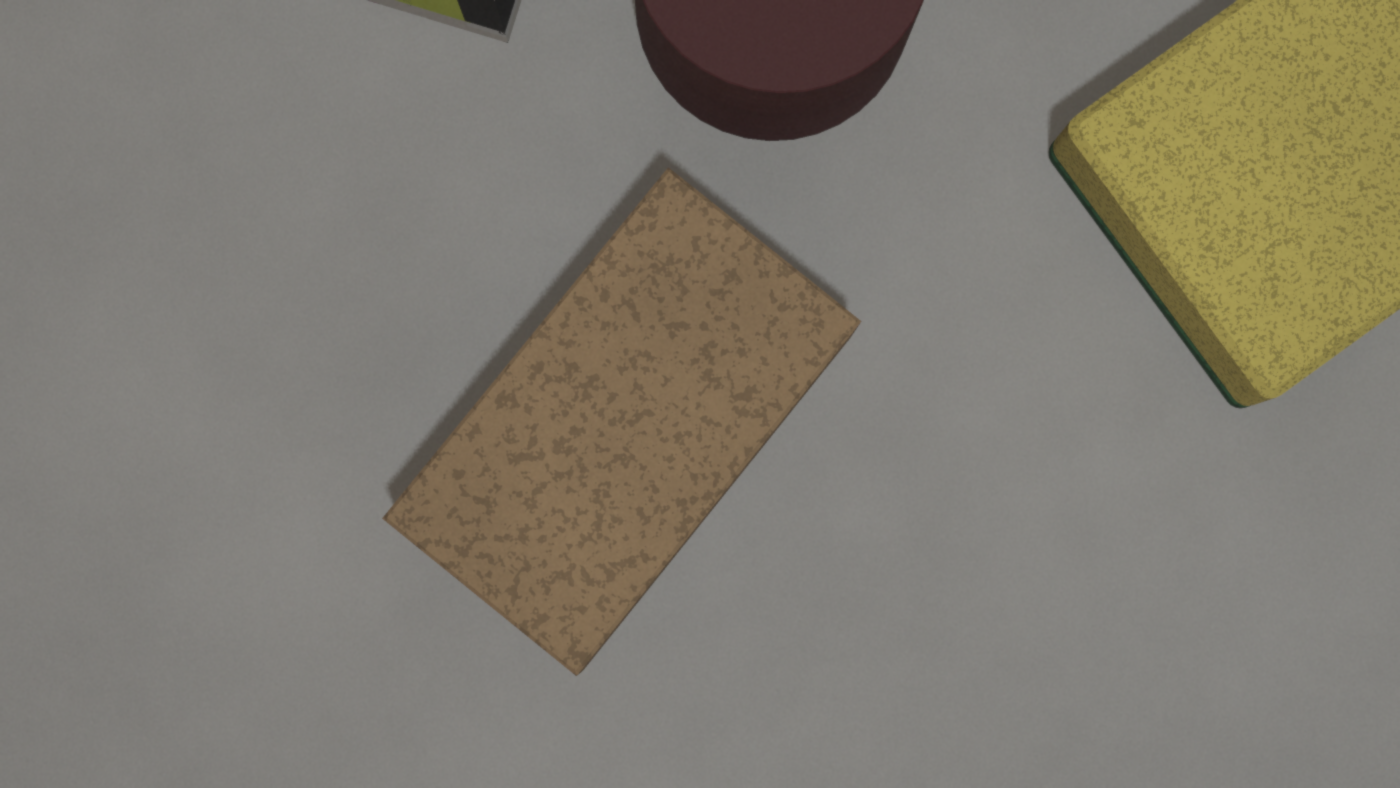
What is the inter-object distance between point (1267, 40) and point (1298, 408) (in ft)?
0.269

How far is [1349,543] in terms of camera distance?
20.79 inches

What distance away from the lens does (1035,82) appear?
0.536 m

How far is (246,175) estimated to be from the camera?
20.98 inches

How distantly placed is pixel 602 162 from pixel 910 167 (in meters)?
0.068

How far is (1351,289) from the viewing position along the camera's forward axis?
0.502 metres

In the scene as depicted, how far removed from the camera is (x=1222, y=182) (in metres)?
0.504

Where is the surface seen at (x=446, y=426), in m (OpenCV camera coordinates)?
(-0.056, 0.007, 0.529)

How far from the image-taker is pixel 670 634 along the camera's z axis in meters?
0.525

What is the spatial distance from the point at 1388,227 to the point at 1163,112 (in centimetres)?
5.3

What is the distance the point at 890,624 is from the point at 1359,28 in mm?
161

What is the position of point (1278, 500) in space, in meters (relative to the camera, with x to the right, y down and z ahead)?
(0.127, 0.023, 0.529)

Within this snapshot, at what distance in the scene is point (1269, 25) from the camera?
1.662 feet

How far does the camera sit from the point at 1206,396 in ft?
1.741

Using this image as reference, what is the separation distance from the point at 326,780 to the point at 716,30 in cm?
18.2

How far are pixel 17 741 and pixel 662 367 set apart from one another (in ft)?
0.538

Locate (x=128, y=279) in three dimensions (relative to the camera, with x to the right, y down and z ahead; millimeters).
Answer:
(-126, -25, 531)

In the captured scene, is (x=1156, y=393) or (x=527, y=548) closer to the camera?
(x=527, y=548)

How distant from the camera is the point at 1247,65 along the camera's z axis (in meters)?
0.506

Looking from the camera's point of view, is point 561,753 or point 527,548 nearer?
point 527,548
